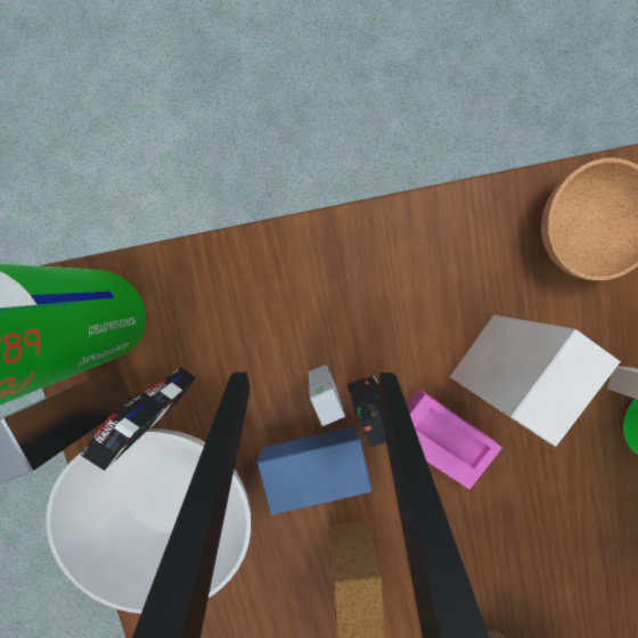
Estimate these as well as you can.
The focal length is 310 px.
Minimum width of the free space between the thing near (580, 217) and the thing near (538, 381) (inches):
1.9
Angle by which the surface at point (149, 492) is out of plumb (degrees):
90
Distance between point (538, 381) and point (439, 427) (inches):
3.6
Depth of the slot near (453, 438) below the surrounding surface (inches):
0.2
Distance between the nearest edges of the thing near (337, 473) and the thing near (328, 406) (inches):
1.3
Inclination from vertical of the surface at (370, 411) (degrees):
1
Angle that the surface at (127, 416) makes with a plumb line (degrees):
0
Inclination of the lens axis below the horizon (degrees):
83
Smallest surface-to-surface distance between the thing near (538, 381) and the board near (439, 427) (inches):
0.8
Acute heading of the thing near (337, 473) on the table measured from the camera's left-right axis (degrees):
12
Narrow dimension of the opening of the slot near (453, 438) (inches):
0.8
